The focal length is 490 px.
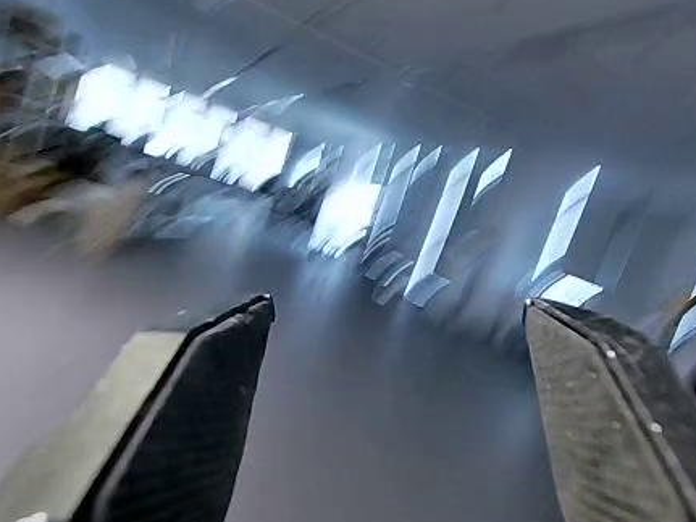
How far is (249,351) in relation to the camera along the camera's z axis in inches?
3.47

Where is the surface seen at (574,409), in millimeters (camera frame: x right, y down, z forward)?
(34, 22, 69)

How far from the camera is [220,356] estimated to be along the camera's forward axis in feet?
0.25

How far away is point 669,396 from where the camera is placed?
0.06 meters

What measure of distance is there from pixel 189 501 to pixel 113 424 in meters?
0.02

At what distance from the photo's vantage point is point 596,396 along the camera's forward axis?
62mm

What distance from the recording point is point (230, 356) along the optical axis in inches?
3.14

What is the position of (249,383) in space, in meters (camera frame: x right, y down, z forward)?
(-0.017, 0.022, 0.089)

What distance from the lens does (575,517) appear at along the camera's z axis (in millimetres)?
67

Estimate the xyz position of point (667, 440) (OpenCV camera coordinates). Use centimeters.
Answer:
(3.7, 2.1, 5.1)

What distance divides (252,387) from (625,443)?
0.203 feet

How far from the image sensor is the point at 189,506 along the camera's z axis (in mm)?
68

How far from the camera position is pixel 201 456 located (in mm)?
70

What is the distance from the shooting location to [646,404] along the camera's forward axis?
5.5 cm
